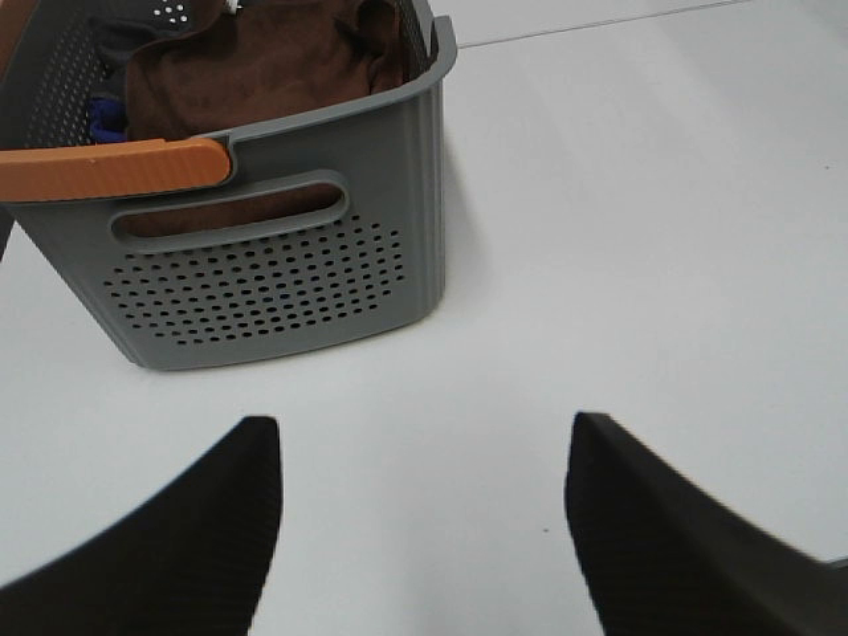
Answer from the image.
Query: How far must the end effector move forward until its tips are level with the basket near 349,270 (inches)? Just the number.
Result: 10.9
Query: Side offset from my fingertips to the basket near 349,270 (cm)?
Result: left 4.0
